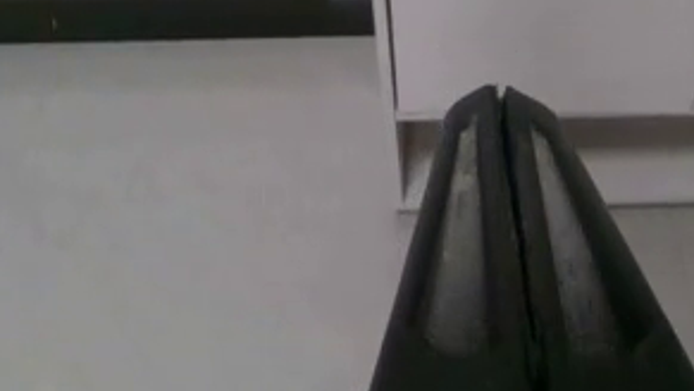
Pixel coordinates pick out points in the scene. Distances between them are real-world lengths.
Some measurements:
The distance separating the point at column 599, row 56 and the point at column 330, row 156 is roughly 29.9 centimetres.
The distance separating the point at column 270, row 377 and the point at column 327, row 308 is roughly 7.2 centimetres.
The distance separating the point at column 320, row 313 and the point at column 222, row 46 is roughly 33.7 centimetres.
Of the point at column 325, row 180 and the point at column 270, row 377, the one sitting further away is the point at column 325, row 180.
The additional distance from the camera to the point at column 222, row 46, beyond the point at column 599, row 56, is 31.3 centimetres.
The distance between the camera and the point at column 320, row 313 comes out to 66.7 centimetres.
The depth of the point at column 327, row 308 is 66.8 centimetres.
